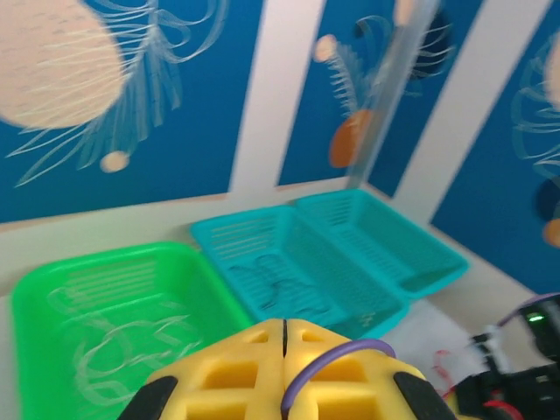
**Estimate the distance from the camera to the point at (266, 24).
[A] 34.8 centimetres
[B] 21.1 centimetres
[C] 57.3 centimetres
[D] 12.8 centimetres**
[C] 57.3 centimetres

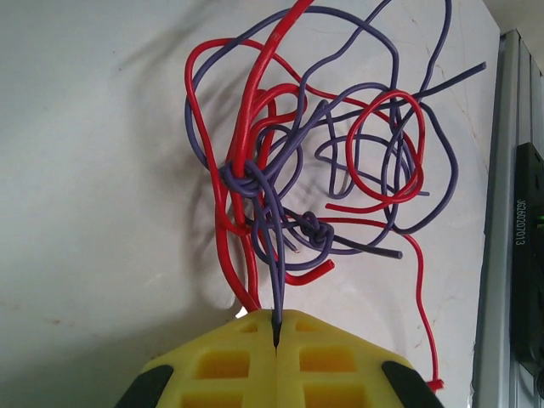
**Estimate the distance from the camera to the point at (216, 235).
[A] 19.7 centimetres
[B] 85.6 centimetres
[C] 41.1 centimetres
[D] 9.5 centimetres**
[D] 9.5 centimetres

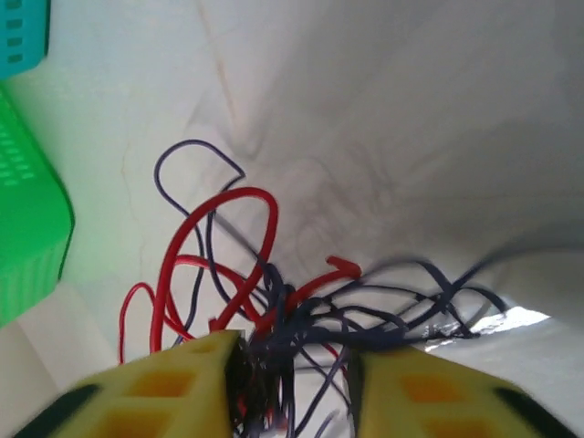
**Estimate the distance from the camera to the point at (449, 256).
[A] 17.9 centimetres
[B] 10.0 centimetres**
[B] 10.0 centimetres

